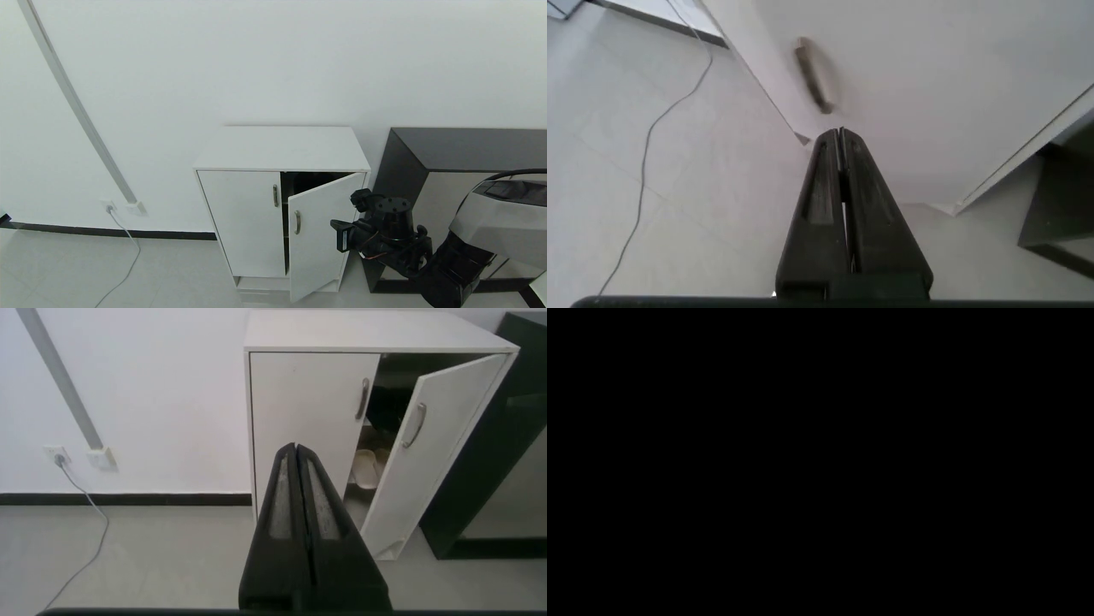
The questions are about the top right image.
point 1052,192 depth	67.0 cm
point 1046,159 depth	78.6 cm
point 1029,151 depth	37.2 cm
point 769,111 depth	103.8 cm
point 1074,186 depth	59.4 cm
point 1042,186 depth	73.1 cm
